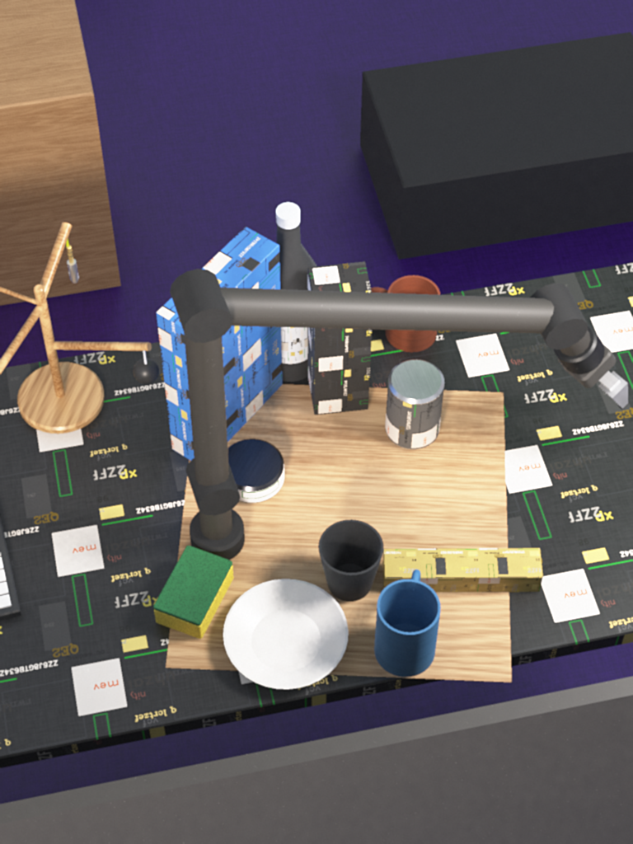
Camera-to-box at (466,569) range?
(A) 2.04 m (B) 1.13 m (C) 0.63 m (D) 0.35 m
(A)
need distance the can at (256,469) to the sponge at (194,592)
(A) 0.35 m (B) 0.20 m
(B)
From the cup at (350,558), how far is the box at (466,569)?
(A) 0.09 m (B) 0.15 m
(B)
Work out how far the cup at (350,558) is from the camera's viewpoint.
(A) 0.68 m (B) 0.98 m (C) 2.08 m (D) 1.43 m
(C)
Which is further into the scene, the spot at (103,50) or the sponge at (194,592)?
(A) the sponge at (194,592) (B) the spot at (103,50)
(B)
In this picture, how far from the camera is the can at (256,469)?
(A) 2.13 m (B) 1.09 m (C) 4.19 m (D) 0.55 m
(A)
